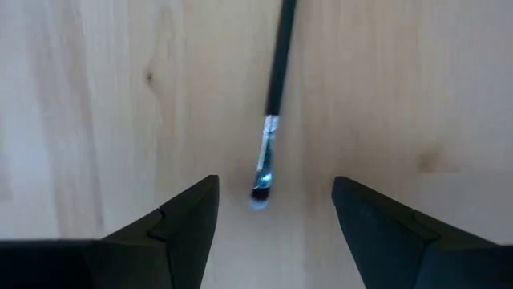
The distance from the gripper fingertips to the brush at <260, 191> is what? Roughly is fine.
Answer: About 1 cm.
